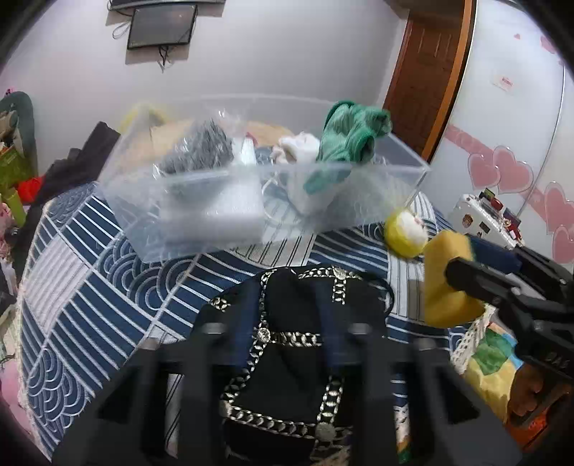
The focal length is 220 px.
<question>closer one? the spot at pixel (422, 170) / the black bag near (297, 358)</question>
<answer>the black bag near (297, 358)</answer>
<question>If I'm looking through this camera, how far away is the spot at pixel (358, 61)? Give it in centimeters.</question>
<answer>147.5 centimeters</answer>
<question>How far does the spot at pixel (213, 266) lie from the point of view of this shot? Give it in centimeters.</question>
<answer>15.1 centimeters</answer>
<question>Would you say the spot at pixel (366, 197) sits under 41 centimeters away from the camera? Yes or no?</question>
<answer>yes</answer>
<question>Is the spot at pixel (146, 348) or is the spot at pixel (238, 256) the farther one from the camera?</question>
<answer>the spot at pixel (238, 256)</answer>
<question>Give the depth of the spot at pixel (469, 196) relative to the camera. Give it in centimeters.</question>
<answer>64.9 centimeters</answer>
